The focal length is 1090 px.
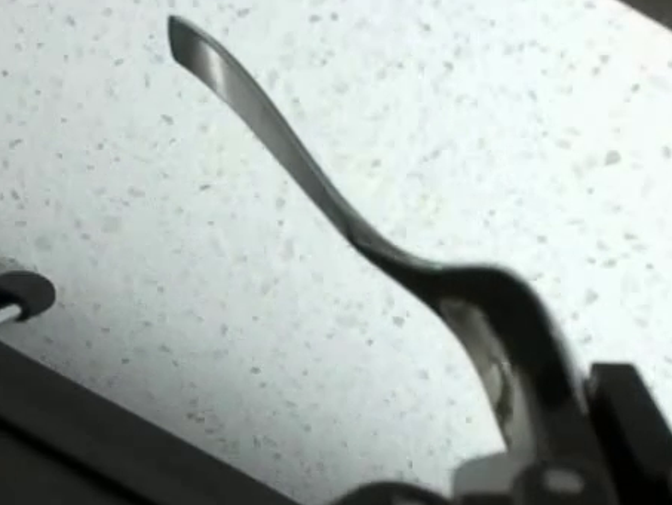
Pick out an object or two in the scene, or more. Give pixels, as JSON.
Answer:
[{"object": "spoon", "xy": [313, 183]}]

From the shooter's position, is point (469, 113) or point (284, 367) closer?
point (469, 113)

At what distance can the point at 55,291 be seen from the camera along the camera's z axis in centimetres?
36.7

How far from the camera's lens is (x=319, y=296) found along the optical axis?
1.121 feet

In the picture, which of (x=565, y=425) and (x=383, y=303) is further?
(x=383, y=303)

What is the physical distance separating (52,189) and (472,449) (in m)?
0.159

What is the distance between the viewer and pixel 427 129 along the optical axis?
0.321 metres

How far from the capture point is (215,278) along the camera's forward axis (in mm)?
350

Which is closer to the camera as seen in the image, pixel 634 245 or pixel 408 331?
pixel 634 245

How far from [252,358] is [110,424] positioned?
71 millimetres

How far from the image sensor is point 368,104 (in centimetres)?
32.4

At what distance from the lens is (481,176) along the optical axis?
12.56 inches

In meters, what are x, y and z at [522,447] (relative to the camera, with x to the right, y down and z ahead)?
(0.025, 0.027, 0.146)

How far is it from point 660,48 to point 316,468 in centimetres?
16.8

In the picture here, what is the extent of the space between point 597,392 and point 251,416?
8.26 inches

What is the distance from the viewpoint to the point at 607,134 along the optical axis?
307 mm

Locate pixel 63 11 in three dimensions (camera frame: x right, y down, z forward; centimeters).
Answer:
(-8.3, -7.3, 34.4)

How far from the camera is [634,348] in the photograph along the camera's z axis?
31.7cm
